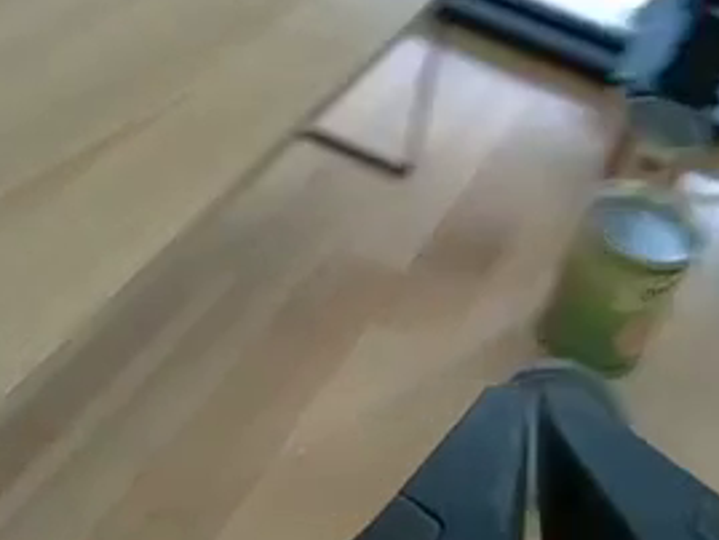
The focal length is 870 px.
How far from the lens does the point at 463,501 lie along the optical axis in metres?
0.07

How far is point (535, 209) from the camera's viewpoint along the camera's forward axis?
607 mm

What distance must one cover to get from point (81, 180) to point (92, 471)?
5.95 inches

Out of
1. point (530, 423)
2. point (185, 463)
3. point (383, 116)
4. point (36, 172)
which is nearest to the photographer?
point (530, 423)

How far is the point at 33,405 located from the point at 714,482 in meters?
0.36

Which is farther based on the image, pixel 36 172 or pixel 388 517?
pixel 36 172

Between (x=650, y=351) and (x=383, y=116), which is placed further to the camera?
(x=383, y=116)

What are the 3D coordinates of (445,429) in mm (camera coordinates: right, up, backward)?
(47, -85, -462)

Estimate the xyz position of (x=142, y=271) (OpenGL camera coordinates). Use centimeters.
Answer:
(-7.6, -0.1, -31.5)

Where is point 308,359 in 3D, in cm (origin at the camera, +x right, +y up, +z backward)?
(-2.7, -5.0, -48.4)

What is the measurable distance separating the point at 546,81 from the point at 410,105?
14.0cm

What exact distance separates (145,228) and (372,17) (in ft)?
0.66

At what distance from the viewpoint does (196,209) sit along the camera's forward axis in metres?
0.34

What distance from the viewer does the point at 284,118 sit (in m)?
0.39

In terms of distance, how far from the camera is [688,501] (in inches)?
2.80

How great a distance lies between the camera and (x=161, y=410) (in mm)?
448

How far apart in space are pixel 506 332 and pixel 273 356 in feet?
0.46

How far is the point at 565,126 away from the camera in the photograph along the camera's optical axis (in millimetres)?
690

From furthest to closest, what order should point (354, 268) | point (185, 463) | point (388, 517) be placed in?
point (354, 268) → point (185, 463) → point (388, 517)

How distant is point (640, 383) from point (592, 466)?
17.80 inches

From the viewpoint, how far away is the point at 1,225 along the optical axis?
319 millimetres

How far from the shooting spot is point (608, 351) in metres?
0.49
